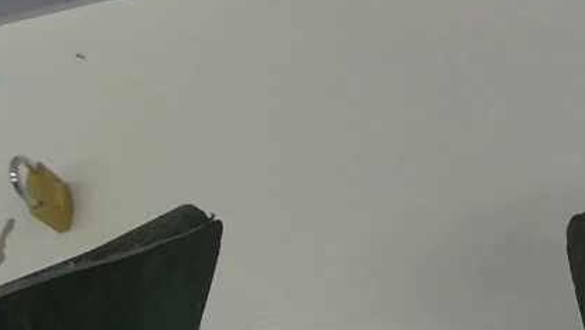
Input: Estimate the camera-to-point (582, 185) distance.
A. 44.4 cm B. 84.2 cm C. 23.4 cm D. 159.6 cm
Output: A
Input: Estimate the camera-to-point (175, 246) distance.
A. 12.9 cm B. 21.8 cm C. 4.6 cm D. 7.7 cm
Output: A
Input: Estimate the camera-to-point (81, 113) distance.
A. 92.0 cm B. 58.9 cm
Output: B
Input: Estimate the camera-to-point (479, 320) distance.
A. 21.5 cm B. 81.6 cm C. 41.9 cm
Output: C
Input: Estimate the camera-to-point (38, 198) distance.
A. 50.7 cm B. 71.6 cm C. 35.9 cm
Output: A
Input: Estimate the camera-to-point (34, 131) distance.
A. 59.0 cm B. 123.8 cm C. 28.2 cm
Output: A
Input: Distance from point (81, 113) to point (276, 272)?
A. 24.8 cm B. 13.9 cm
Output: A
